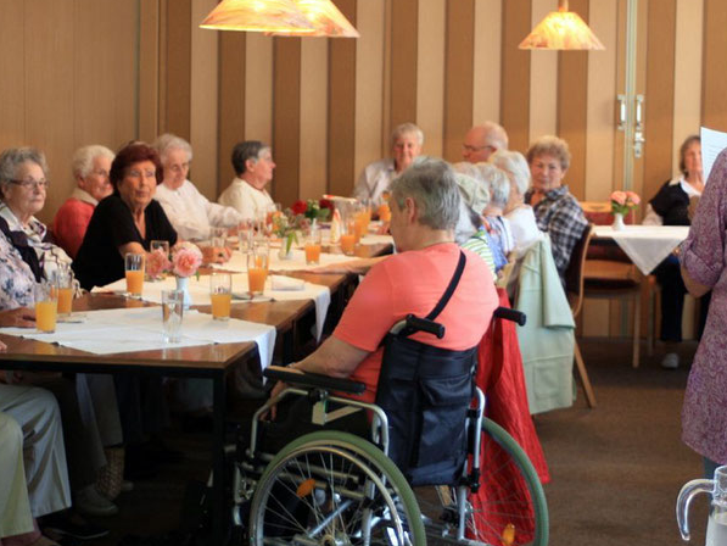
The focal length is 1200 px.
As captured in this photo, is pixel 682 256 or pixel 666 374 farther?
pixel 666 374

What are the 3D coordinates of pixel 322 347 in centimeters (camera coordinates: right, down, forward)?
(-11, 20, 326)

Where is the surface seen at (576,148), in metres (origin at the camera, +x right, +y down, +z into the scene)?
(1.58, -0.92, 8.95)

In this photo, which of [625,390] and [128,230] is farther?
[625,390]

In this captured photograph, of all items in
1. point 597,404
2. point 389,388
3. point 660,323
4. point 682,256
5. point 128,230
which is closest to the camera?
point 682,256

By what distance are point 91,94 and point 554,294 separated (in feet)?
12.7

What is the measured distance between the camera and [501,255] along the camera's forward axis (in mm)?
5191

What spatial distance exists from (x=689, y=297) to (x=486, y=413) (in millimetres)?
5175

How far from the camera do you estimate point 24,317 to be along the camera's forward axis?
3685 millimetres

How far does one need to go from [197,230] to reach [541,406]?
9.20 feet

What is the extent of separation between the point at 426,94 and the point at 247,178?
5.68ft

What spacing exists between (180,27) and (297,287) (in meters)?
5.06

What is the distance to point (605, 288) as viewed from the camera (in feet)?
24.9

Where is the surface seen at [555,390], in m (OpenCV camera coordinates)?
(0.89, 0.54, 5.57)

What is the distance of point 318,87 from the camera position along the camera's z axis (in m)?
9.31

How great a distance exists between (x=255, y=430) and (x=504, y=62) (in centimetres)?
629

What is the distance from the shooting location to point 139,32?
29.6 feet

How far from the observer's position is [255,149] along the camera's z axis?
322 inches

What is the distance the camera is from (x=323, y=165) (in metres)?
9.36

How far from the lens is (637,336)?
7.68 metres

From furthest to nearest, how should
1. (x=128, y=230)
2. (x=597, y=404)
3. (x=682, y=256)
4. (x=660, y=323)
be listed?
1. (x=660, y=323)
2. (x=597, y=404)
3. (x=128, y=230)
4. (x=682, y=256)

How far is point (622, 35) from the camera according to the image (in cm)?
890
